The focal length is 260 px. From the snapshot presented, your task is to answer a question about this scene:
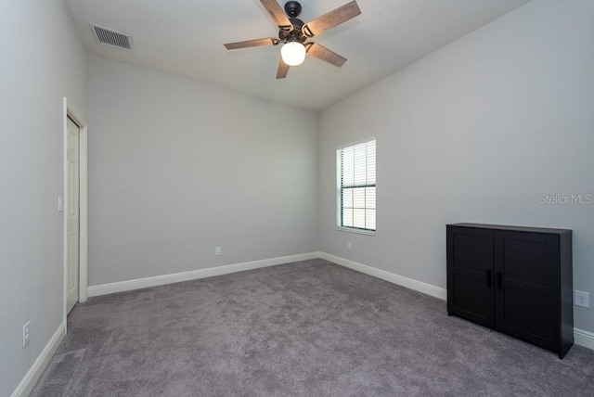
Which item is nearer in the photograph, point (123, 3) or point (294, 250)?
point (123, 3)

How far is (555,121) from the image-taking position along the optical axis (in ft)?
7.30

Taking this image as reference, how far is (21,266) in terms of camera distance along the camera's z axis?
1594 millimetres

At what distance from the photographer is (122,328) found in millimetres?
2428

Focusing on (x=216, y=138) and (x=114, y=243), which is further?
(x=216, y=138)

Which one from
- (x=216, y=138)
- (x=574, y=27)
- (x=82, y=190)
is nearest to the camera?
(x=574, y=27)

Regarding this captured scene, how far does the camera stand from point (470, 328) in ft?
7.84

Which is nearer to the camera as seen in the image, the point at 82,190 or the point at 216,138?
the point at 82,190

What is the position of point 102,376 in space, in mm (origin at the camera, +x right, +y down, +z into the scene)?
(-1320, 1206, 1780)

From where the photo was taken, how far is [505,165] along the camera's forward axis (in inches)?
100

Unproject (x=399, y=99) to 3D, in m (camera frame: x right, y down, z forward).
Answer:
(1.40, -1.35, 3.58)

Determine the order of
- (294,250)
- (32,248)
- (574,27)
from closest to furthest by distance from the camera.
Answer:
(32,248), (574,27), (294,250)

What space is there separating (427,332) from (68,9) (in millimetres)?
4442

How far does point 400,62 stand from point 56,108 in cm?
368

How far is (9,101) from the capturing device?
58.4 inches

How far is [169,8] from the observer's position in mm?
2443

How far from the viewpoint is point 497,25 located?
2562 mm

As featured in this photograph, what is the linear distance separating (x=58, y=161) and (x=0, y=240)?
109 cm

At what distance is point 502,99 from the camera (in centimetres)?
256

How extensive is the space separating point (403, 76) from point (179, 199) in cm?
354

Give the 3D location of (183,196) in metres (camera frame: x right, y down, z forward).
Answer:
(-1.65, -0.03, 3.82)

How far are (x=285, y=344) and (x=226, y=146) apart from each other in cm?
305

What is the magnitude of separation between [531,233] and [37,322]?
3689 mm
